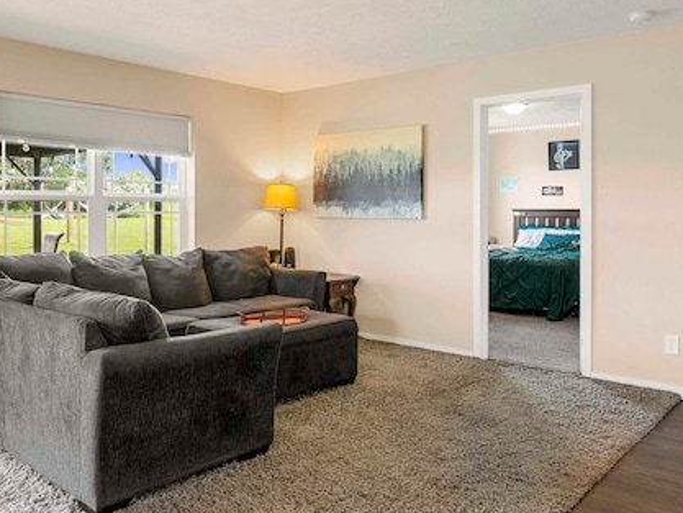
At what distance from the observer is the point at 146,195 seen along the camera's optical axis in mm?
5252

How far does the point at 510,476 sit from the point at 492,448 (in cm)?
32

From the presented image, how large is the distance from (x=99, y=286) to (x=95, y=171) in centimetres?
114

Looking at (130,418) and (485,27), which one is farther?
(485,27)

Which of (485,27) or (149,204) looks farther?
(149,204)

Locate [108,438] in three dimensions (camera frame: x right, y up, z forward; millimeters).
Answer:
(-893, -694, 2325)

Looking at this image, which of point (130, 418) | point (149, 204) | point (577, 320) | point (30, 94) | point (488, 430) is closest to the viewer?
point (130, 418)

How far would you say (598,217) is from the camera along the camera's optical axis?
4503 mm

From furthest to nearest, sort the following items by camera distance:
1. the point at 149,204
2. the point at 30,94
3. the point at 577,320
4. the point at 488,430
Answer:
the point at 577,320 → the point at 149,204 → the point at 30,94 → the point at 488,430

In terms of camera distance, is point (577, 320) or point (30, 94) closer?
point (30, 94)

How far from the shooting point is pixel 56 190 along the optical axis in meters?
4.63

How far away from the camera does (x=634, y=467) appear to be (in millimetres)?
3133

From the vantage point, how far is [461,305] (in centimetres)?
524

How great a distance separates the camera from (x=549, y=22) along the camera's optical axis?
4.02m

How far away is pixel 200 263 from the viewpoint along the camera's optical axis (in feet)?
16.3

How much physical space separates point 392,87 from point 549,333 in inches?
111

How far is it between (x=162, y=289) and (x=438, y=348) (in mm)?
2373

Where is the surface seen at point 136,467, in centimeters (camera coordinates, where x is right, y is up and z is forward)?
(-82, -84, 245)

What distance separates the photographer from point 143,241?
530 cm

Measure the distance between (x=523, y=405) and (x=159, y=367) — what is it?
94.8 inches

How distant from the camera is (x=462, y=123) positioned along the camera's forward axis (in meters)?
5.13

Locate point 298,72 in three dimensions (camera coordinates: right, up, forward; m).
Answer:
(-0.38, 1.64, 5.35)

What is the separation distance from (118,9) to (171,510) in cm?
280
